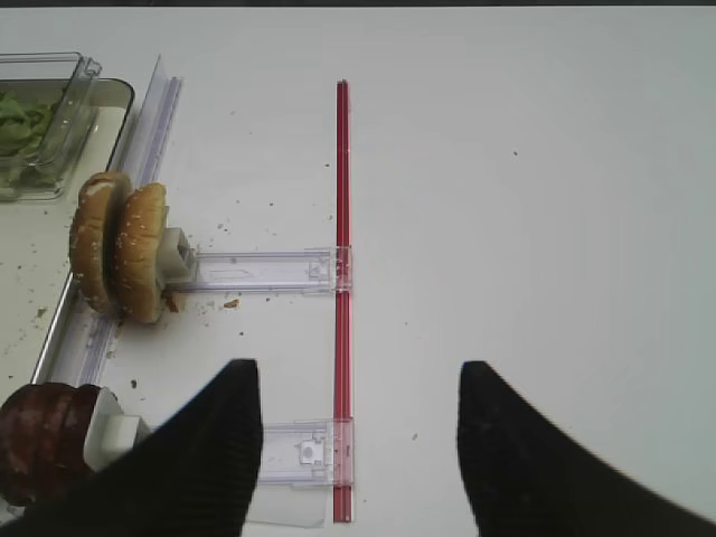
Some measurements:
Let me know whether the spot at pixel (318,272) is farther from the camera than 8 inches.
Yes
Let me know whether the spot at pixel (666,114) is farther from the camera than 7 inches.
Yes
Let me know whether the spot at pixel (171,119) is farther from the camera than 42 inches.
No
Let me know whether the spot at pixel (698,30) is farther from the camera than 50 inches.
No
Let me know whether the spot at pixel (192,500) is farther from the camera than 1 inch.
Yes
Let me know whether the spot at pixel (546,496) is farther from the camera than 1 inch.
Yes
